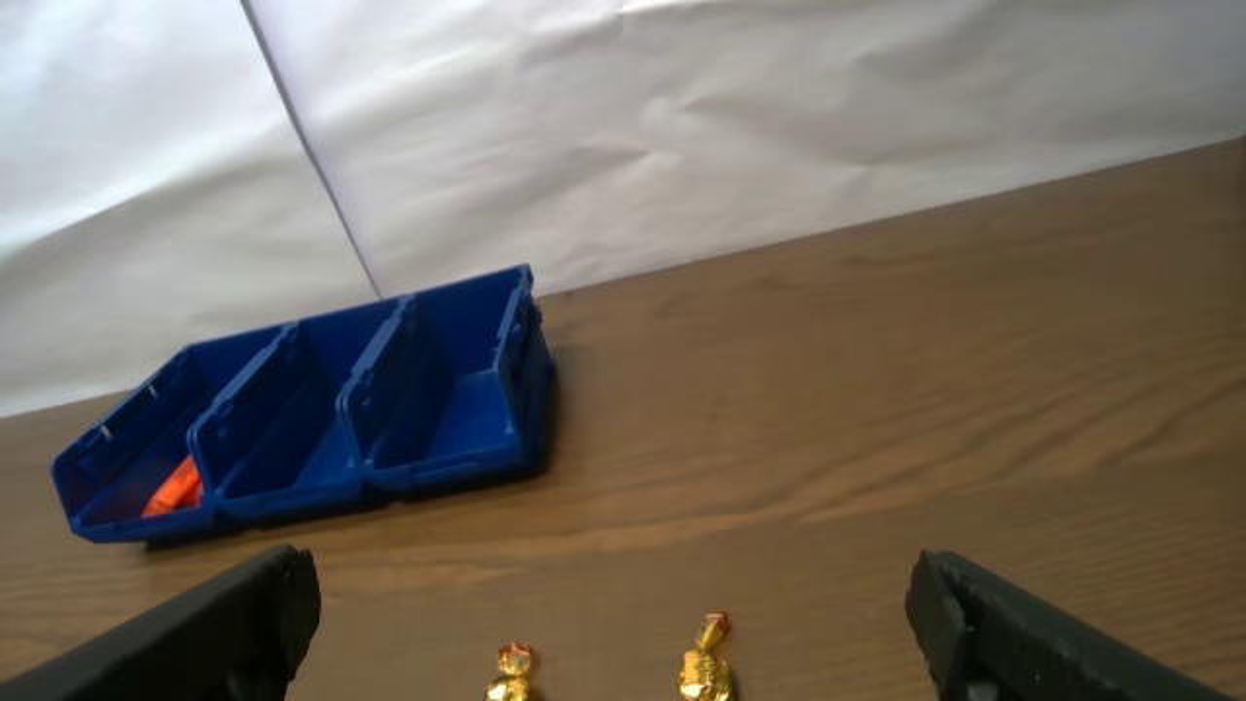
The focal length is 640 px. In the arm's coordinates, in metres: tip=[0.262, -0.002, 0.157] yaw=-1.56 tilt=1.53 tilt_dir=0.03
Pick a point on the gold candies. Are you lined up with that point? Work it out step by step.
Gold candies: pixel (705, 659)
Spot straight below the gripper: below the image
Offset right in the image ≈ -0.008 m
Offset up in the image ≈ 0.085 m
Image right, in the arm's axes = (cos(yaw), sin(yaw)) = (cos(-1.56), sin(-1.56)) = (0.011, -1.000)
Image up, in the arm's axes = (-sin(yaw), cos(yaw)) = (1.000, 0.011)
Move = offset right · image right + offset up · image up = -0.008 · (0.011, -1.000) + 0.085 · (1.000, 0.011) = (0.085, 0.009) m
New position = tip + move = (0.262, -0.002) + (0.085, 0.009) = (0.347, 0.007) m
Length of the move = √(0.085² + 0.009²) = 0.085 m
Lined up (within 0.02 m)? 0.085 ≥ 0.02, so no
